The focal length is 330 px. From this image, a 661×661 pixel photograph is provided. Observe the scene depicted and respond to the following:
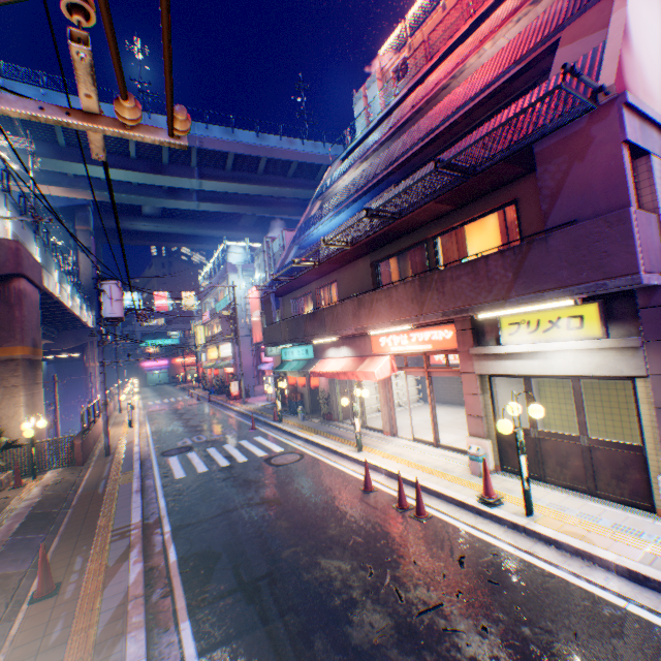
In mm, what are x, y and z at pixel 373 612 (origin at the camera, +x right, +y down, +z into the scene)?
(628, 4140, 4844)

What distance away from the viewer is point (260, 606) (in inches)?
205

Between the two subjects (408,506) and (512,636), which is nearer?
(512,636)

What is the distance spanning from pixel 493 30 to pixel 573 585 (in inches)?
608

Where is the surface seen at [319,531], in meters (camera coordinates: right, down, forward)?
(-0.24, 4.36, 7.17)

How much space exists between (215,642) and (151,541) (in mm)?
3772

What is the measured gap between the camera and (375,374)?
11609 mm

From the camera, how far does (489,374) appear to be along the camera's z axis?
8609 millimetres

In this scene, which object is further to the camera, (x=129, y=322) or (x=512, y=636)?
(x=129, y=322)

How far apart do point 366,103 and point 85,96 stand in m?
23.6

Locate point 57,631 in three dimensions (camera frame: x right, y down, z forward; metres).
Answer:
(-4.03, 4.44, 4.87)

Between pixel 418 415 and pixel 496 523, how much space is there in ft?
30.7

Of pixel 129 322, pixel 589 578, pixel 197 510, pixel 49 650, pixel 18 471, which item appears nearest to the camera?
pixel 49 650

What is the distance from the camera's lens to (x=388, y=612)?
4816 mm

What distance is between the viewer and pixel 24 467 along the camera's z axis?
41.9 ft

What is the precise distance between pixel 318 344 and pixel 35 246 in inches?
660

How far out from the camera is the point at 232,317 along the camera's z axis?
2659 centimetres

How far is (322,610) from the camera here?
16.4ft

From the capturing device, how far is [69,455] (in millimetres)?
12938

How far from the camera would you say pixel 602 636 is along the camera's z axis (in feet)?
13.5

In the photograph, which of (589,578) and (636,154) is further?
(636,154)

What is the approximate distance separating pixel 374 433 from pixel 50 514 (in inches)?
415

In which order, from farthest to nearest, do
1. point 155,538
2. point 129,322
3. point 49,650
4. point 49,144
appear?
point 129,322 > point 49,144 > point 155,538 > point 49,650
